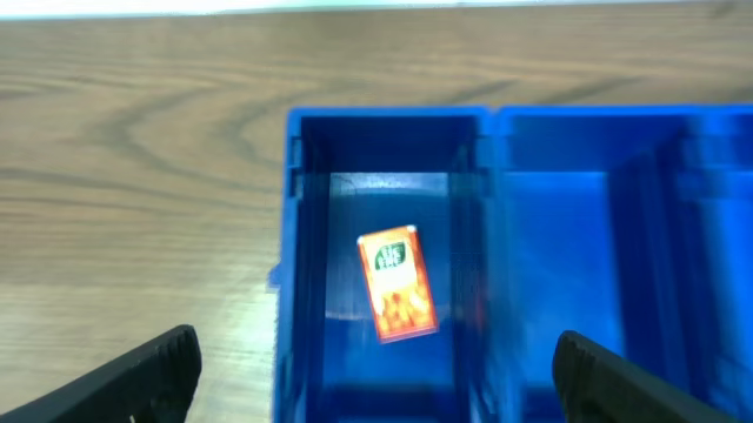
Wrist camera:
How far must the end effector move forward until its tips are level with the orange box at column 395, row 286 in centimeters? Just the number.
10.9

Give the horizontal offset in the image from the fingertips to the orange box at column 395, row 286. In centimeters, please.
0.9 right

